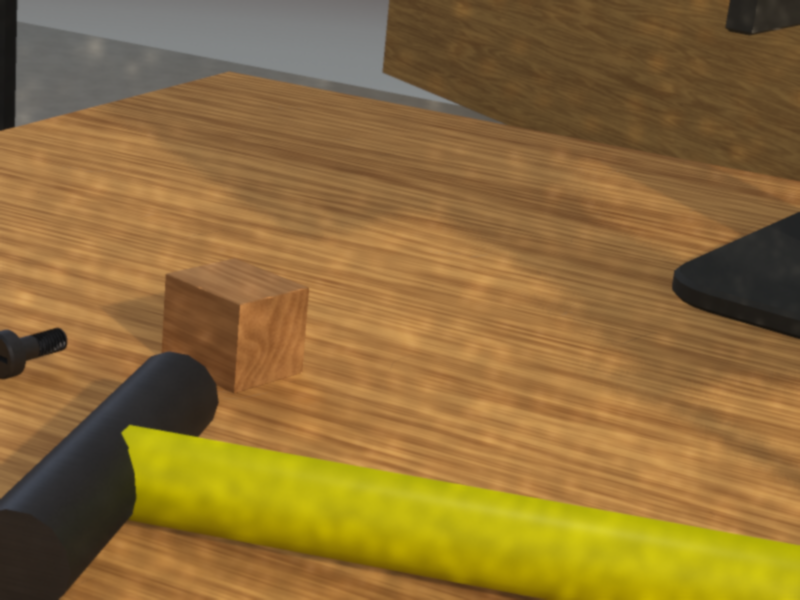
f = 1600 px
Prompt: the depth at the bolt near (27, 349)? Report lengths in centimeters.
Response: 50.7 cm.

Prompt: What's the spatial distance between the spot at (778, 583) and the block near (236, 322)? Report lengths in centimeters.
Response: 19.7 cm.

Prompt: Find out if the block near (236, 322) is farther than 70 cm from the camera
Write 1 for yes and 0 for no.
Response: 0

